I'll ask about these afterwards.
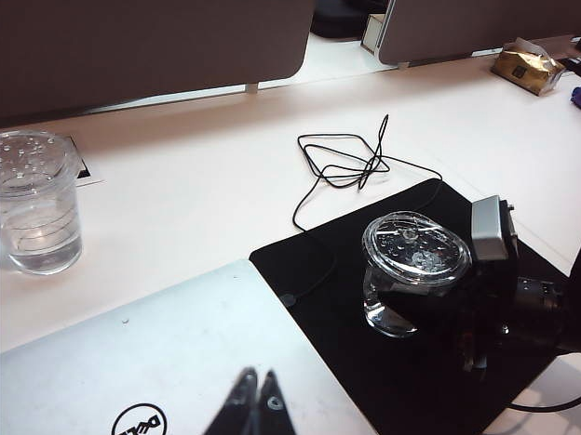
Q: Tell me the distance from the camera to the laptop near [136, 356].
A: Approx. 376 millimeters
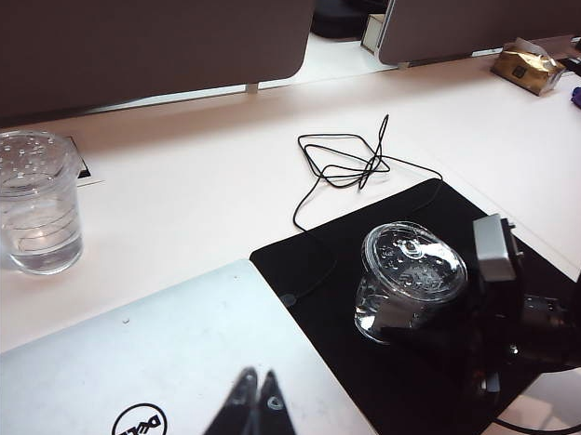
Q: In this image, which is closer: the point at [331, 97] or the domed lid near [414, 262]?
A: The domed lid near [414, 262]
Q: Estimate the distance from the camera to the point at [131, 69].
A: Approx. 623 millimeters
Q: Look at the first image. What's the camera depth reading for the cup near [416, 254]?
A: Approx. 382 millimeters
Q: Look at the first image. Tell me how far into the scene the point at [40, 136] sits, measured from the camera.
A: Approx. 401 millimeters
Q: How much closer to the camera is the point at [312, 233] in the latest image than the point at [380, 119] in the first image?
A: 254 millimeters
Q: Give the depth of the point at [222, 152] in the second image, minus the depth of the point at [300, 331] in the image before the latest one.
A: 218 millimeters
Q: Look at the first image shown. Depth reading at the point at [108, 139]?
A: Approx. 616 millimeters
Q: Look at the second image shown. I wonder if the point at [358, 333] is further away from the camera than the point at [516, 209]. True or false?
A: False
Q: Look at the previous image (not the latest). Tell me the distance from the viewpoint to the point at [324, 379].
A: Approx. 389 millimeters
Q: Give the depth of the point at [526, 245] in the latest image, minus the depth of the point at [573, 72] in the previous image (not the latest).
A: -586 millimeters
